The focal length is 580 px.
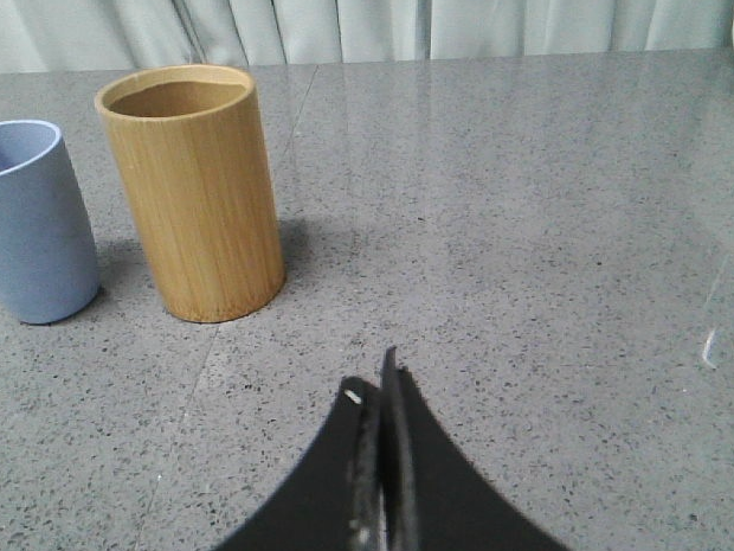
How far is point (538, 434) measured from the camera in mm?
280

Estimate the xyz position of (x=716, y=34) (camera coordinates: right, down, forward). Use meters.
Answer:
(0.409, -0.281, 0.680)

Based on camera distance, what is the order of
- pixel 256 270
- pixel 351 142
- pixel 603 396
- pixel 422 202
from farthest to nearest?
pixel 351 142, pixel 422 202, pixel 256 270, pixel 603 396

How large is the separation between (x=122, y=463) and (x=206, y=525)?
5.7cm

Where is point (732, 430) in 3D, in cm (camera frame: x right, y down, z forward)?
(16.9, 7.2, 27.5)

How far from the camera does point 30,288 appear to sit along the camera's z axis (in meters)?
0.34

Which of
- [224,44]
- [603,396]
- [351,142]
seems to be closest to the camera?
[603,396]

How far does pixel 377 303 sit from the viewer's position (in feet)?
1.18

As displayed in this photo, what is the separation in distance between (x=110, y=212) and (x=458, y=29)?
0.46 m

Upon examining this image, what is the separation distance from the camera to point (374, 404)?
3.92 inches

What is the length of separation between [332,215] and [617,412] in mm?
244

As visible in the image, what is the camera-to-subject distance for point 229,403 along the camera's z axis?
0.30 m

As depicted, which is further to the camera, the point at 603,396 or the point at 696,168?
the point at 696,168

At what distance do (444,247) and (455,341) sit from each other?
0.304ft

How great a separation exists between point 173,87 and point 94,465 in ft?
0.68

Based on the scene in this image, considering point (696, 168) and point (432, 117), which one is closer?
point (696, 168)

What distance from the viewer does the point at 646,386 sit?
298mm

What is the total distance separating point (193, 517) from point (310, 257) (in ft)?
0.62

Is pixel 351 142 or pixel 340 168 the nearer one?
pixel 340 168

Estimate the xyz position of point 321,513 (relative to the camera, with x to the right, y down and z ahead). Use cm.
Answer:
(-0.5, 2.8, 7.0)

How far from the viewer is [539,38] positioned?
696mm

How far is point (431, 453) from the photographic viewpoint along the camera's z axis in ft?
0.28

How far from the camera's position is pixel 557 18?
67.4cm
